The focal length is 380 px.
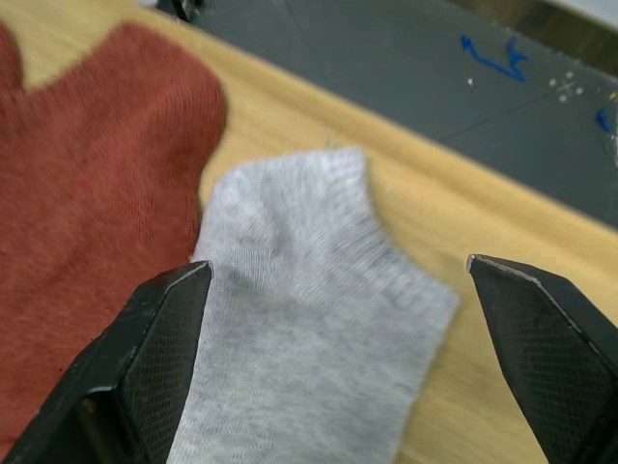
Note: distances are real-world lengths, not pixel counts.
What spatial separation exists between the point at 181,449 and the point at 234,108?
111 mm

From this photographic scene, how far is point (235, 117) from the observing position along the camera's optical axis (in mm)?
136

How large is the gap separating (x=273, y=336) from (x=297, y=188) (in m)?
0.047

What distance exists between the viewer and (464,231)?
0.424ft

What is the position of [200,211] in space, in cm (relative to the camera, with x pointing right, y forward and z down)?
(-3.6, 12.5, -0.6)

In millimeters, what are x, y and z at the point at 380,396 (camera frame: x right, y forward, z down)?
(21, 112, 49)

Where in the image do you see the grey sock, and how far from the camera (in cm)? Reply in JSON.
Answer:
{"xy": [309, 318], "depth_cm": 11.6}

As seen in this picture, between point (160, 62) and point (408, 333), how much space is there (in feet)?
0.415

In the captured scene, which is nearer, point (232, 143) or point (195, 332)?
point (195, 332)

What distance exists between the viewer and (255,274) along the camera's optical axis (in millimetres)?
116

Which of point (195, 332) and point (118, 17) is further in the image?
point (118, 17)

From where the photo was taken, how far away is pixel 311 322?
116 mm

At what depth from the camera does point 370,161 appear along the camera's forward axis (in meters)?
0.132

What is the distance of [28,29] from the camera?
143mm

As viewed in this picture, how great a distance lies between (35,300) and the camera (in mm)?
114

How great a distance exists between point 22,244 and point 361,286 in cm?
10.6

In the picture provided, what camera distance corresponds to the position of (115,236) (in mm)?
118
